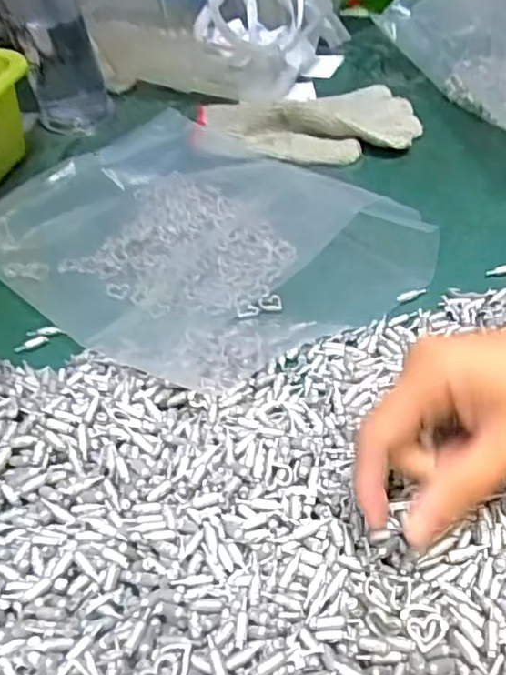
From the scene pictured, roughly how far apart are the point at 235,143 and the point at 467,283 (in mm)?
262

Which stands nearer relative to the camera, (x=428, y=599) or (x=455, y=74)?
(x=428, y=599)

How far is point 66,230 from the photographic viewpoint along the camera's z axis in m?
0.500

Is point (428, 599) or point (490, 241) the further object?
point (490, 241)

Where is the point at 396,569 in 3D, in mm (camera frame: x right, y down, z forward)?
(62, 101, 243)

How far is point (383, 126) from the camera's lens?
54.5 centimetres

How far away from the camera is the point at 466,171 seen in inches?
19.84

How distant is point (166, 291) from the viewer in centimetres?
42.7

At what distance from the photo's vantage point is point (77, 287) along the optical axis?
0.452 meters

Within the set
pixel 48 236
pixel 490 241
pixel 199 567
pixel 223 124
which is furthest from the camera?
pixel 223 124

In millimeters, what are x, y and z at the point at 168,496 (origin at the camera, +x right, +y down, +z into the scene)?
(-39, 77, 285)

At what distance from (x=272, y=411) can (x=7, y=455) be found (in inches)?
5.42

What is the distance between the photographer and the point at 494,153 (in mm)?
521

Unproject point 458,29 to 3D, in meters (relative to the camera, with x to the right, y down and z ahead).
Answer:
(0.201, -0.285, 0.626)

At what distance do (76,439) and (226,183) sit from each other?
0.883ft

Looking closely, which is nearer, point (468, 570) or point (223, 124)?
point (468, 570)

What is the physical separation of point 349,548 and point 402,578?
2.7cm

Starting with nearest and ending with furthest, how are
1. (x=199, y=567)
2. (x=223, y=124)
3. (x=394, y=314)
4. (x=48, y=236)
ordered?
(x=199, y=567), (x=394, y=314), (x=48, y=236), (x=223, y=124)

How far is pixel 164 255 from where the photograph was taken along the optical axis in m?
0.447

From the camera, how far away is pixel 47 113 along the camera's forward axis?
0.648 m

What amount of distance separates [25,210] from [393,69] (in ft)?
1.285

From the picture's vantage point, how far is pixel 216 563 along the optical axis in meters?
0.257

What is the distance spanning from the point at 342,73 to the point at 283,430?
19.70 inches
